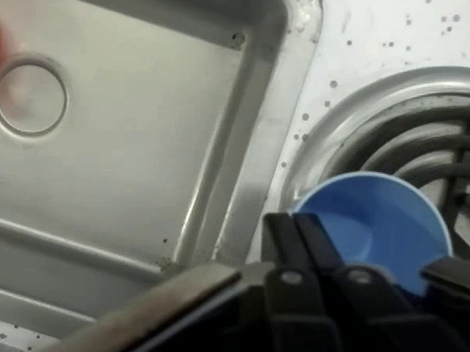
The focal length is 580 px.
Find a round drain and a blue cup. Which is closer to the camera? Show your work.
Round drain: at (26, 91), depth ≈ 31.9 cm
Blue cup: at (385, 226), depth ≈ 21.1 cm
Comparison: 21.1 < 31.9
Answer: blue cup
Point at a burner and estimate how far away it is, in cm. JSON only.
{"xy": [445, 127], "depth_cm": 24.6}
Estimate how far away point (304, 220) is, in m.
0.17
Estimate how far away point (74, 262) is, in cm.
31.2
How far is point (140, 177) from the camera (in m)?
0.32
